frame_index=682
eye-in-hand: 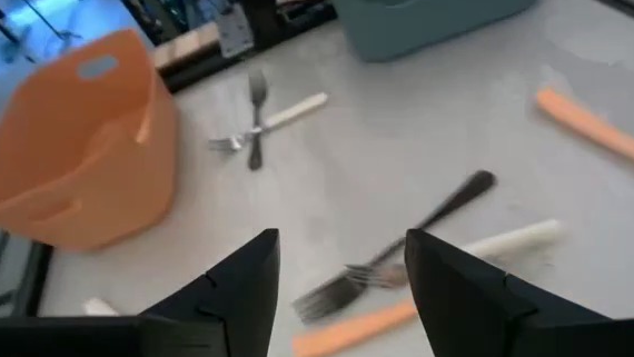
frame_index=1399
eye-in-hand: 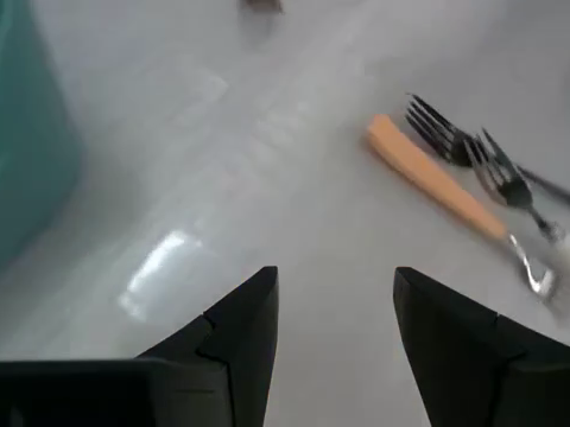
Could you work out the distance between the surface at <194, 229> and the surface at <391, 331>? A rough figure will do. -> 132 millimetres
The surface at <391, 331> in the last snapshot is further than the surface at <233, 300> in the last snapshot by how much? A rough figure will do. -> 146 millimetres
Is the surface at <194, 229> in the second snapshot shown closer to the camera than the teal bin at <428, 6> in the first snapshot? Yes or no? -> Yes
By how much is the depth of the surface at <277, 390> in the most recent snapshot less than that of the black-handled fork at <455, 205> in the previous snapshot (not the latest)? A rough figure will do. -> 118 millimetres
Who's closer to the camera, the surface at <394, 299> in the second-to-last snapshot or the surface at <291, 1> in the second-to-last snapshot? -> The surface at <394, 299> in the second-to-last snapshot
